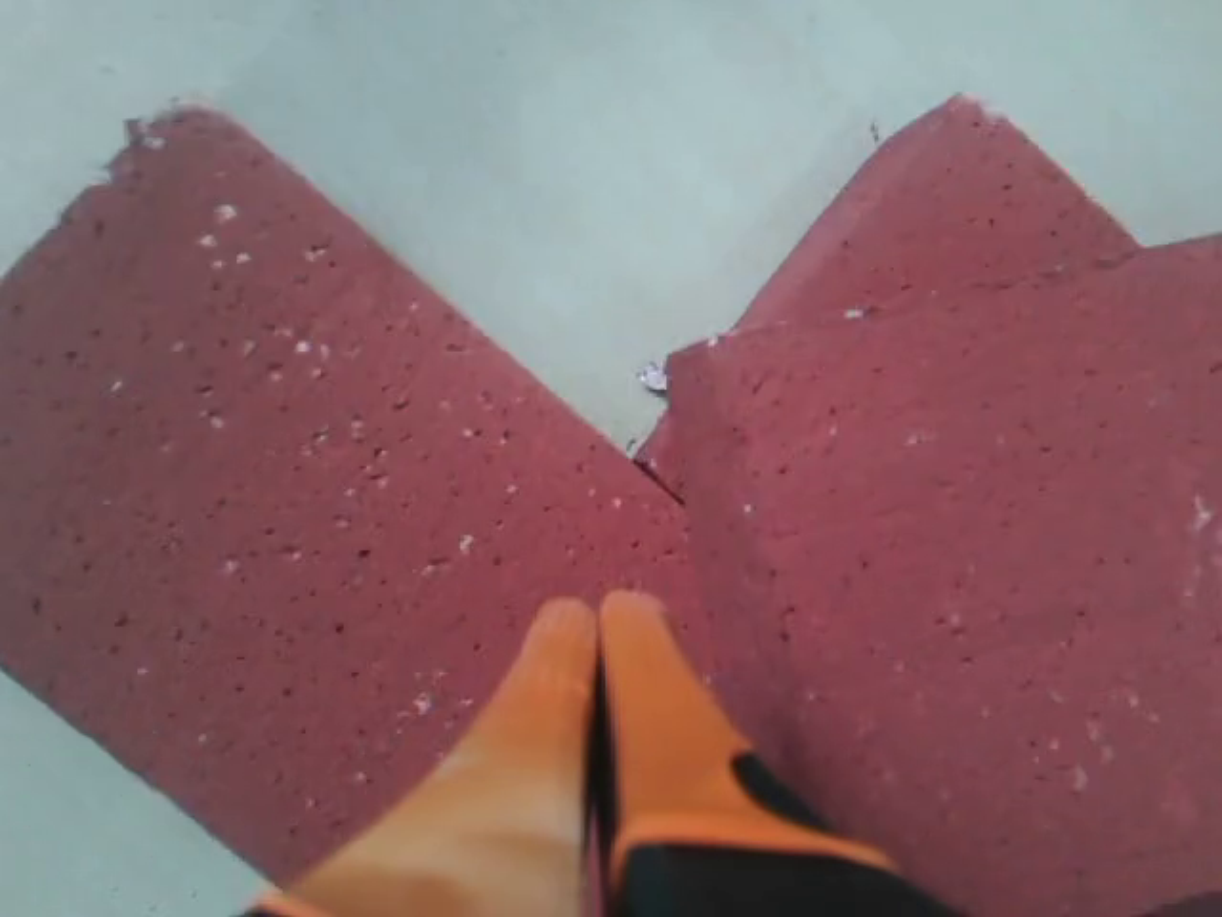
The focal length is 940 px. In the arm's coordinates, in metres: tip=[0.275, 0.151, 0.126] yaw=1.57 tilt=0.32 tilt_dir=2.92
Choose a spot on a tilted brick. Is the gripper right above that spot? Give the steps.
Tilted brick: at (957, 574)
Going straight down, the gripper lands at: (567, 541)
Gap right in the image ≈ 0.069 m
Gap up in the image ≈ 0.003 m
Image right, in the arm's axes = (cos(yaw), sin(yaw)) = (cos(1.57), sin(1.57)) = (0.001, 1.000)
Image up, in the arm's axes = (-sin(yaw), cos(yaw)) = (-1.000, 0.001)
Move = gap right × image right + gap up × image up = 0.069 × (0.001, 1.000) + 0.003 × (-1.000, 0.001) = (-0.003, 0.069) m
New position = tip + move = (0.275, 0.151) + (-0.003, 0.069) = (0.272, 0.220) m
Length of the move = √((-0.003)² + 0.069²) = 0.069 m
Lined up (within 0.02 m)? 0.069 ≥ 0.02, so no
